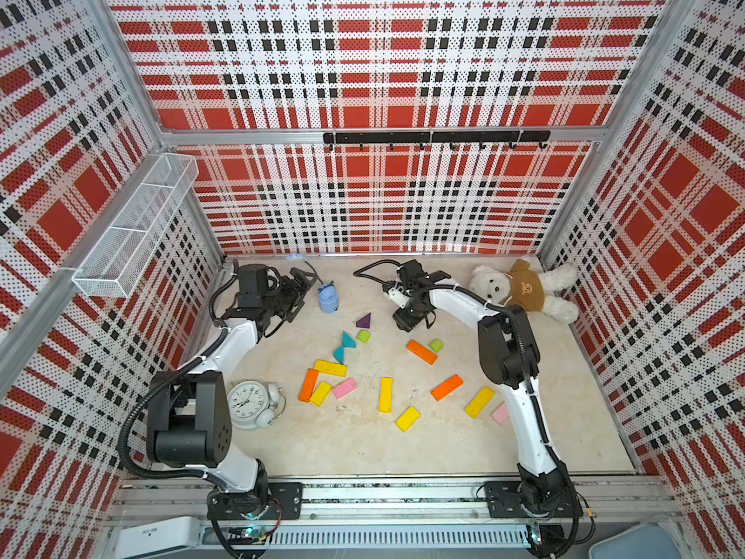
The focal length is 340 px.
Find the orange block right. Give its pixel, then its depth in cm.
(442, 390), 90.8 cm
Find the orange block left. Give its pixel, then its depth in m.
(311, 378), 0.935 m
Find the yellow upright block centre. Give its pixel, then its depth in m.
(386, 405), 0.881 m
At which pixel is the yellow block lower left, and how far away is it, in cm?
(323, 390), 90.9 cm
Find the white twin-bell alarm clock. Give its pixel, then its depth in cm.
(253, 406), 84.7 cm
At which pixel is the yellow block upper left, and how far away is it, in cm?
(336, 370), 94.2 cm
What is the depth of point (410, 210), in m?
1.149
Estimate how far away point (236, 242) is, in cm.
123.3
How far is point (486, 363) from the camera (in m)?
0.629
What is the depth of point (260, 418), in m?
0.823
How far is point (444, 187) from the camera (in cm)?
107.4
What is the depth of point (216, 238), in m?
1.207
